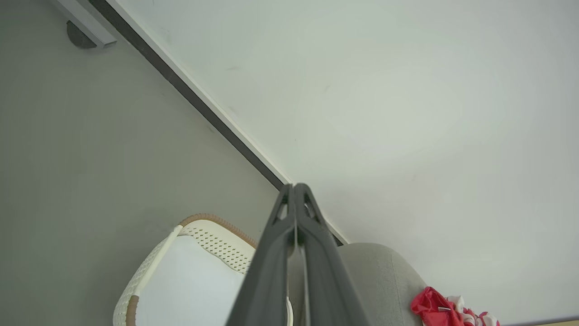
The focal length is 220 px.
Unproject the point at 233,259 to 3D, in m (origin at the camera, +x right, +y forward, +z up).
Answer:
(-0.131, 0.515, -0.203)

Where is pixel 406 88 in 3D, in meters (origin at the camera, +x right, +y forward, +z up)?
(0.313, 0.582, 0.225)

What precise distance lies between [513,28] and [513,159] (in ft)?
1.254

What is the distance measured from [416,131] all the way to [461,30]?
263 millimetres

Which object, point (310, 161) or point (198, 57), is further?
point (310, 161)

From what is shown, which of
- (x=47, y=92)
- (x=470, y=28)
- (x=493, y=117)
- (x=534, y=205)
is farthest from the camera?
(x=534, y=205)

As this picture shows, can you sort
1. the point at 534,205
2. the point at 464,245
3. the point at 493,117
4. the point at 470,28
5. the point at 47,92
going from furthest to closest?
the point at 464,245 > the point at 534,205 > the point at 493,117 > the point at 470,28 > the point at 47,92

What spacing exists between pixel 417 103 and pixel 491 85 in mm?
175

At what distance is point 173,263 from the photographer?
1.377 feet

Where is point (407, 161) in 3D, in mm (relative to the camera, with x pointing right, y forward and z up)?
(384, 714, 37)

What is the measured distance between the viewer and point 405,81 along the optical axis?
22.52 inches

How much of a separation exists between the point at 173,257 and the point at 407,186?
74.1cm

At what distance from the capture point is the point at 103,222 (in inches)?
16.16

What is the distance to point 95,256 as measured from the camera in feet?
1.246

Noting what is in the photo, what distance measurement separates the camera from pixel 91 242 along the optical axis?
383 mm

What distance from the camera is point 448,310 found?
0.501 meters

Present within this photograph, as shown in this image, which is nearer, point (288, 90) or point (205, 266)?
point (205, 266)

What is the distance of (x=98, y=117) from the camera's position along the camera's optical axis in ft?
1.570

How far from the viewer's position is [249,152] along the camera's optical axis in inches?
31.19

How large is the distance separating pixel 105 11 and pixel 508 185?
1.322 m

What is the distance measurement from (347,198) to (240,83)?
56.0 centimetres

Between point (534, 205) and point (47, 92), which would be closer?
point (47, 92)

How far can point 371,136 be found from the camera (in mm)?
682
